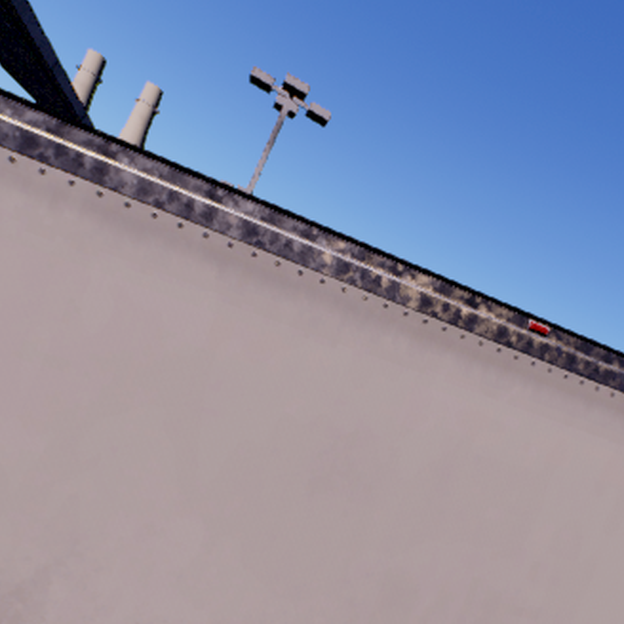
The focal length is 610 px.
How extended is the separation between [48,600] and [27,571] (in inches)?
6.9

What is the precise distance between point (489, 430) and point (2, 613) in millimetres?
2660

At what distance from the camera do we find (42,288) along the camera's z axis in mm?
2946

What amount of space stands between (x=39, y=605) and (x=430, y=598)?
2.07m

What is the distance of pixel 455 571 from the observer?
132 inches

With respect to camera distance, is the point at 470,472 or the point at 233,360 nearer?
the point at 233,360

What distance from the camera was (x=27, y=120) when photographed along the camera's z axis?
298cm

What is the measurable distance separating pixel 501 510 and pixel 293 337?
1.61 metres

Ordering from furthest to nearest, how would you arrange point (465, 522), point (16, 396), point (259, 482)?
point (465, 522)
point (259, 482)
point (16, 396)

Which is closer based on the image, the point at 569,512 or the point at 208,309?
the point at 208,309

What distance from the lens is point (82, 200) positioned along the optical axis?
2.98m

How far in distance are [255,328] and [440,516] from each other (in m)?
1.50

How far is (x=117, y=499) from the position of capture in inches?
118

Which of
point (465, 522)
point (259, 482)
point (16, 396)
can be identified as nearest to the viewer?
point (16, 396)

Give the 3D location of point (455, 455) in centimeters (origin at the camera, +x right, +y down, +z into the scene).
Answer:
(83, 83, 334)

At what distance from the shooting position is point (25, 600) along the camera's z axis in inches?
115

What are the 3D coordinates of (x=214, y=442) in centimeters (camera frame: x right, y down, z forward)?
(-48, 67, 309)

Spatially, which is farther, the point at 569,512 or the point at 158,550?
the point at 569,512

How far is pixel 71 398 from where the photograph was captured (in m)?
2.96

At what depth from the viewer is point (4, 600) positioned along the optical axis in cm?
291

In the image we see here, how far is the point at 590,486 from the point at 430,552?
111 centimetres

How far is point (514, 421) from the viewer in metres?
3.40

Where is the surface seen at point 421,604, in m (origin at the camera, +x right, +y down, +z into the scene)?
(0.64, 1.71, 3.31)
